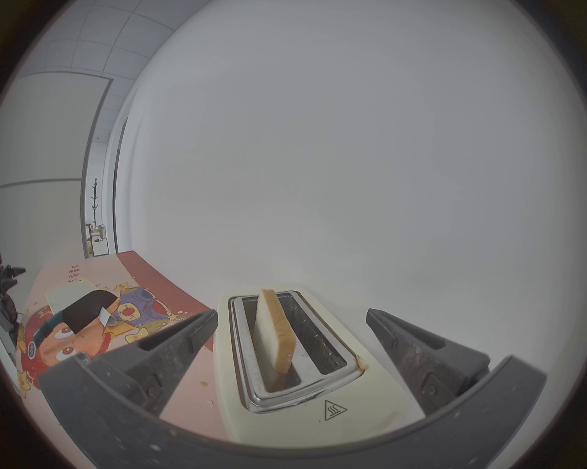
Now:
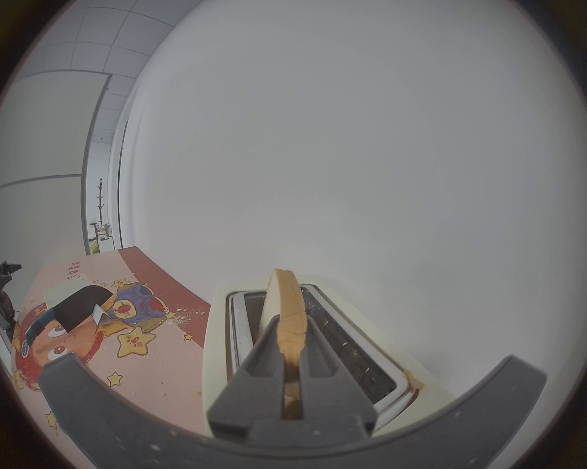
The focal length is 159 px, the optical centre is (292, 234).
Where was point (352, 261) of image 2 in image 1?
[329, 273]
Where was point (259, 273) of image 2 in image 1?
[253, 280]
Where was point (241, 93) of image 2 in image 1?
[238, 118]
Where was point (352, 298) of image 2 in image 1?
[329, 302]
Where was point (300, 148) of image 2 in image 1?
[289, 178]
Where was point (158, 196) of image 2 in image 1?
[158, 205]
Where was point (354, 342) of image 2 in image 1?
[322, 334]
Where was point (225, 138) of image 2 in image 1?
[224, 160]
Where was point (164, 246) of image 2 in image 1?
[164, 252]
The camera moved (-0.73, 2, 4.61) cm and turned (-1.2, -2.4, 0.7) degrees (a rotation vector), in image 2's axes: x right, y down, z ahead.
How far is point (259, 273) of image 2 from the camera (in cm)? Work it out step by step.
In image 1: (253, 280)
Lens distortion: small
Without the rotation = (253, 280) rotated by (1.2, 2.4, -0.7) degrees = (261, 276)
Parallax in y = 276 - 273 = 3 px, too small to triangulate
Depth by eye ~ 25.5 cm
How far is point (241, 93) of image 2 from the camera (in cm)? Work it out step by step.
In image 1: (238, 118)
Lens distortion: too large to triangulate
Depth by eye ~ 22.8 cm
